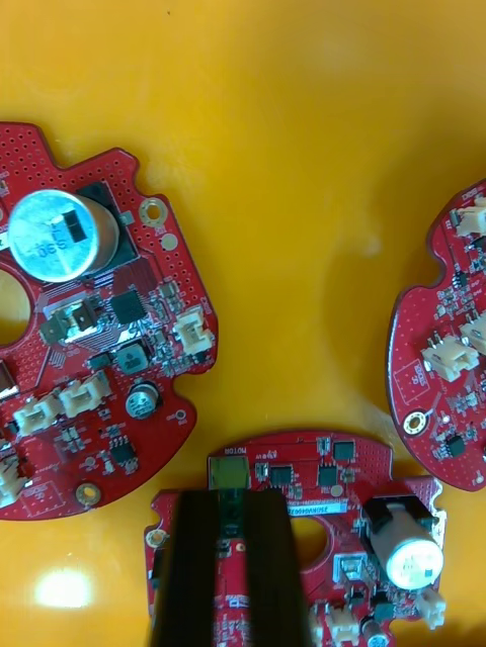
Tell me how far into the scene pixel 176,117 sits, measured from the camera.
around 8.4 centimeters
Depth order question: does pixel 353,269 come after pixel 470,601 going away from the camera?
no
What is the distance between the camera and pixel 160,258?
around 8.5 centimeters
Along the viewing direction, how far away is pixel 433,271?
around 10.0 centimeters
